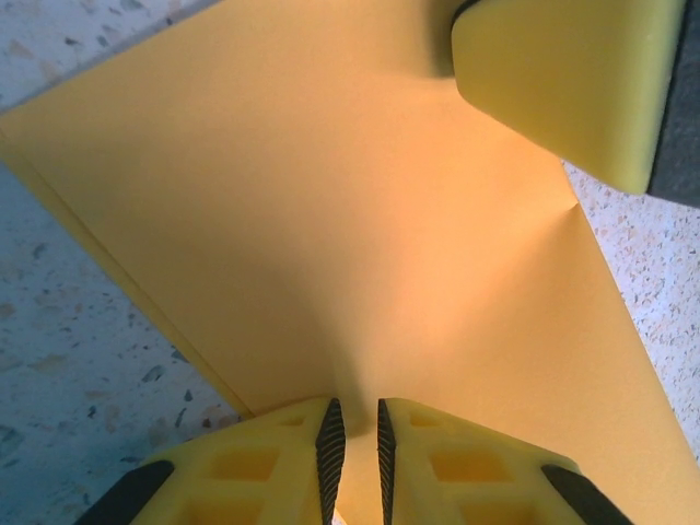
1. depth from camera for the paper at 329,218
around 3.2in
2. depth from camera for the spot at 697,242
around 6.7in
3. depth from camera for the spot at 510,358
around 4.5in
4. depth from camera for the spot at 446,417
around 3.1in
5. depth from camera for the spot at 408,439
around 2.7in
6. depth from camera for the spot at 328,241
around 3.2in
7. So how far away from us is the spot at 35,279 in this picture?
around 2.4in
